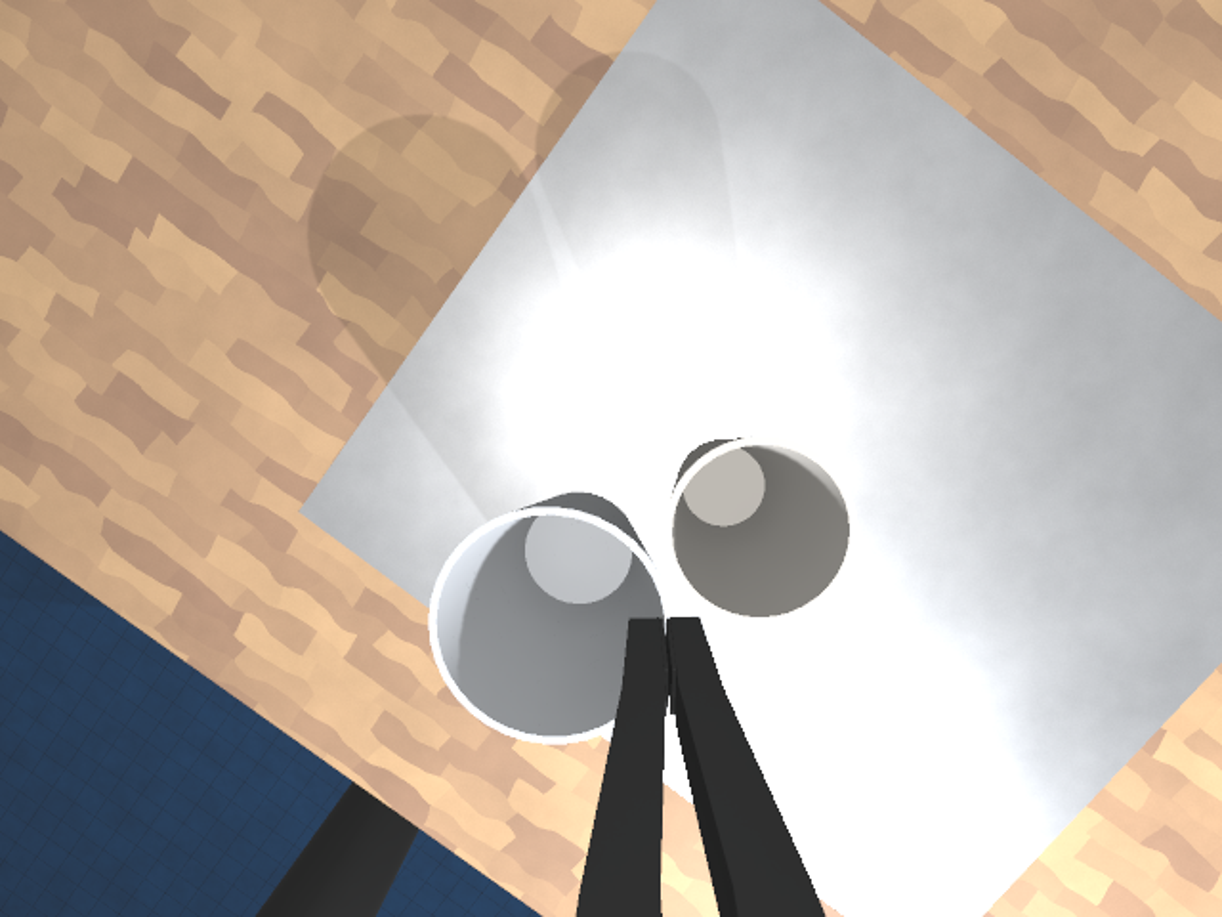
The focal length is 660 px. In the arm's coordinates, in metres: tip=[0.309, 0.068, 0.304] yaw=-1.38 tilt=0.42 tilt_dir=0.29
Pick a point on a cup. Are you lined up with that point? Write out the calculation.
Cup: pixel (545, 618)
Going straight down, the gripper lands at: (650, 489)
Gap right in the image ≈ -0.054 m
Gap up in the image ≈ -0.059 m
Image right, in the arm's axes = (cos(yaw), sin(yaw)) = (cos(-1.38), sin(-1.38)) = (0.190, -0.982)
Image up, in the arm's axes = (-sin(yaw), cos(yaw)) = (0.982, 0.190)
Move = gap right × image right + gap up × image up = -0.054 × (0.190, -0.982) + (-0.059) × (0.982, 0.190) = (-0.068, 0.042) m
New position = tip + move = (0.309, 0.068) + (-0.068, 0.042) = (0.241, 0.110) m
Distance to move = √((-0.068)² + 0.042²) = 0.080 m
Lined up (within 0.02 m)? 0.080 ≥ 0.02, so no
